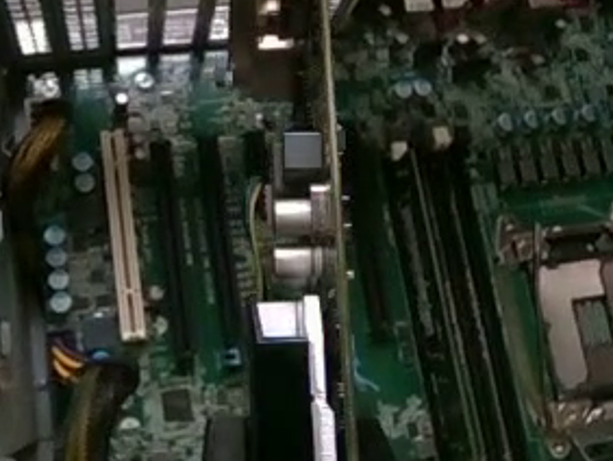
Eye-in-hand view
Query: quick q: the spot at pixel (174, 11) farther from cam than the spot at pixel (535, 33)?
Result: Nope.
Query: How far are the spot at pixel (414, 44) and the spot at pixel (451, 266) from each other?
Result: 104 millimetres.
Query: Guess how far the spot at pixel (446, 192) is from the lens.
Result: 385 millimetres.
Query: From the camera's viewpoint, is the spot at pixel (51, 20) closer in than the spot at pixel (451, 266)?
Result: Yep.
